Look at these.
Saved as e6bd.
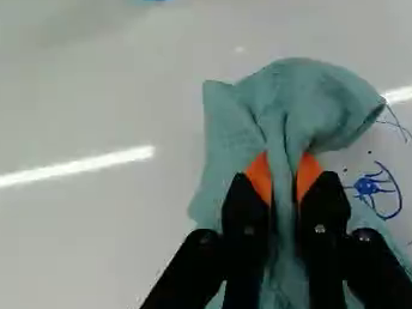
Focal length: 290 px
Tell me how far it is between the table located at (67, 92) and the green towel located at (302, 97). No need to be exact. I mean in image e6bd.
About 31 centimetres, straight-line.
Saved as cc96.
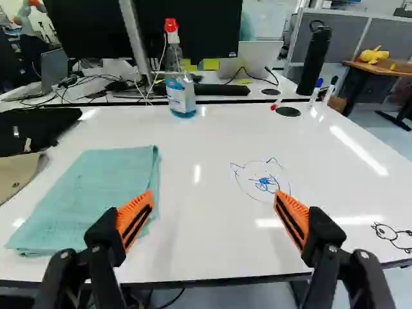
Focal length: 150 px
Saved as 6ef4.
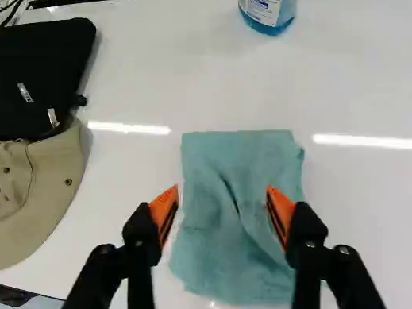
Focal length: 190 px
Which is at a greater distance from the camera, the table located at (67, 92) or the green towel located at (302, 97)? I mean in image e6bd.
The table is more distant.
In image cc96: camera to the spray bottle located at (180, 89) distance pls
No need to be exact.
Around 48 centimetres.
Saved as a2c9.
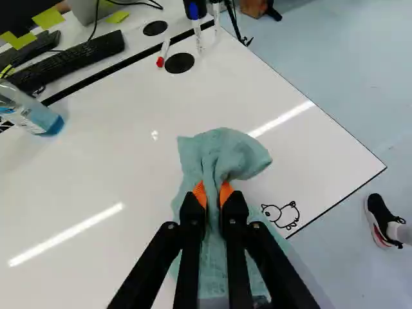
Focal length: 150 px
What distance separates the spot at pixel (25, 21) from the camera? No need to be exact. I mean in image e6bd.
Around 45 centimetres.
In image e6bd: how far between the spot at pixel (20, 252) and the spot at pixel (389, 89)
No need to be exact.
~39 centimetres
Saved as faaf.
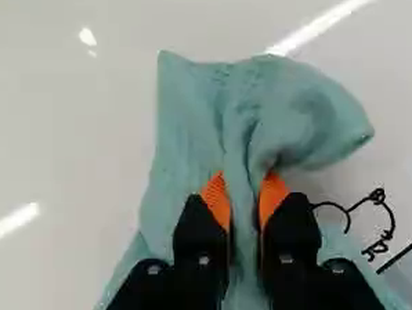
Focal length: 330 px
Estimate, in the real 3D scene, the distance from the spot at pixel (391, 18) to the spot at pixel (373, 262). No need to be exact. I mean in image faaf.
~18 centimetres
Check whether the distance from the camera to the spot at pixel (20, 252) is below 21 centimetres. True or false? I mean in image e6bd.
False
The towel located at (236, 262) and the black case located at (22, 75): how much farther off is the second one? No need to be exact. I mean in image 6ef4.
About 13 centimetres further away.
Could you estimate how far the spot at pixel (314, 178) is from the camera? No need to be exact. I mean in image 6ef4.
Maybe 26 centimetres.
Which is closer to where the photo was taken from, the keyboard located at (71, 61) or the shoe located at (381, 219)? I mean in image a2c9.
That would be the keyboard.
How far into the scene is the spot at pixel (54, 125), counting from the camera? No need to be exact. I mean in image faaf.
It's 28 centimetres away.
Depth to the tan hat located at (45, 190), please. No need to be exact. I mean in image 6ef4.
About 32 centimetres.
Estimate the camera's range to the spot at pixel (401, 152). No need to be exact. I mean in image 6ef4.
About 25 centimetres from the camera.
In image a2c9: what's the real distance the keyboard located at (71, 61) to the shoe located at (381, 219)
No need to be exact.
Around 158 centimetres.
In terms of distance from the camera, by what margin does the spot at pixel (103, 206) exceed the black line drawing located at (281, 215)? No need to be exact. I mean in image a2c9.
Close to 4 centimetres.
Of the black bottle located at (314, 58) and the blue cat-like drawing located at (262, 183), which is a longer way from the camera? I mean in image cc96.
The black bottle lies farther out.
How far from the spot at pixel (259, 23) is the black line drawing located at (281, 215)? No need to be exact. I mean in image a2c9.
Looks like 237 centimetres.
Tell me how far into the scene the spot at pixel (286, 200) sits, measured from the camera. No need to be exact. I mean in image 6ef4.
That's 15 centimetres.
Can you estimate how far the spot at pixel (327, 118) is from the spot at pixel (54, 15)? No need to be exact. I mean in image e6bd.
That's roughly 43 centimetres.
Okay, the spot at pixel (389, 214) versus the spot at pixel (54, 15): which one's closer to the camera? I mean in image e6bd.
Going with the spot at pixel (389, 214).
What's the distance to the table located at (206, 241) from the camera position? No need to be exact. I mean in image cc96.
I'd estimate 22 centimetres.
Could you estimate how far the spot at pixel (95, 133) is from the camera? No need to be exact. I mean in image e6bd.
Around 35 centimetres.
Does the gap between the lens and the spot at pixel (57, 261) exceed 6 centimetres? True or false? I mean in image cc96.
True
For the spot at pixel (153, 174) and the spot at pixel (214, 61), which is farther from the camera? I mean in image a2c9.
It would be the spot at pixel (214, 61).
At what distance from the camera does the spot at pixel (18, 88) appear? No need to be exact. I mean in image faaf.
Its depth is about 29 centimetres.
